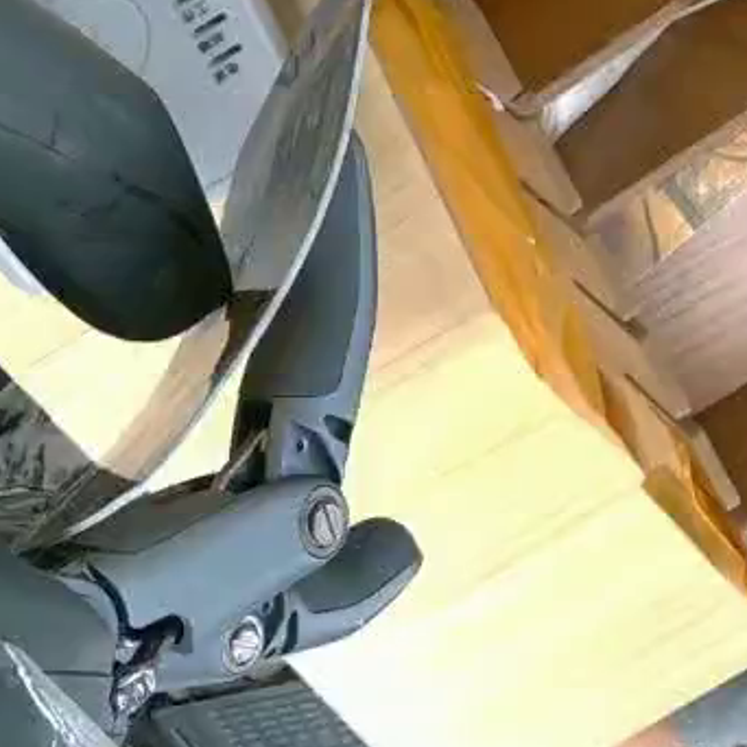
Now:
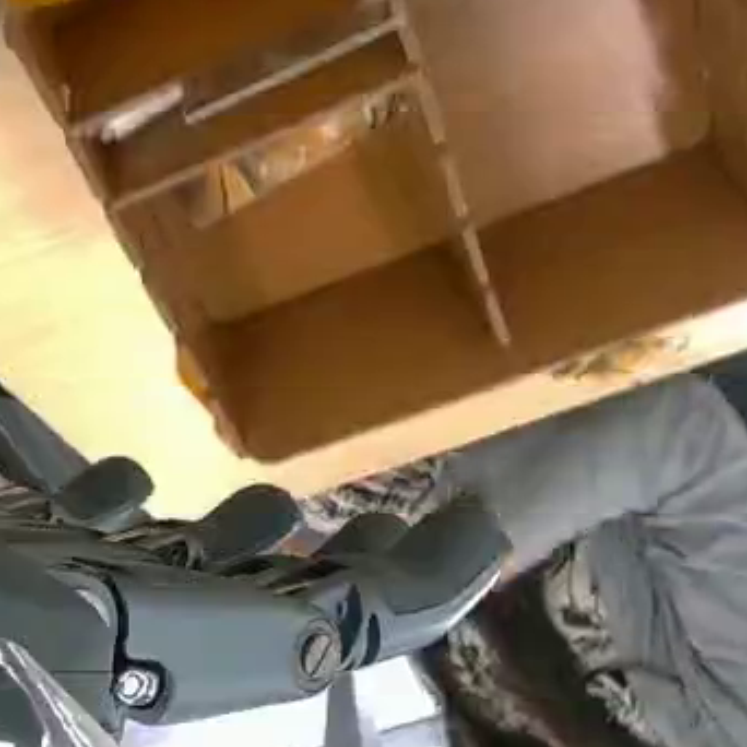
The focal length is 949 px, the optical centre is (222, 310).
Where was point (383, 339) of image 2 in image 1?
out of view
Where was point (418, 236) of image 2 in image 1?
out of view
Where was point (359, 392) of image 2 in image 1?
out of view
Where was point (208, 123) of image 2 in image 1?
[689, 86]
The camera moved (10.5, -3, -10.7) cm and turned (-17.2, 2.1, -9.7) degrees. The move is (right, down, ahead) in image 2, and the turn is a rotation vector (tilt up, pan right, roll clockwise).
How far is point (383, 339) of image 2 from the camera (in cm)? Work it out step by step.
In image 1: out of view, so can't triangulate
Depth ~ 33.6 cm
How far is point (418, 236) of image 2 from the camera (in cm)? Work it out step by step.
In image 1: out of view, so can't triangulate
Depth ~ 34.7 cm
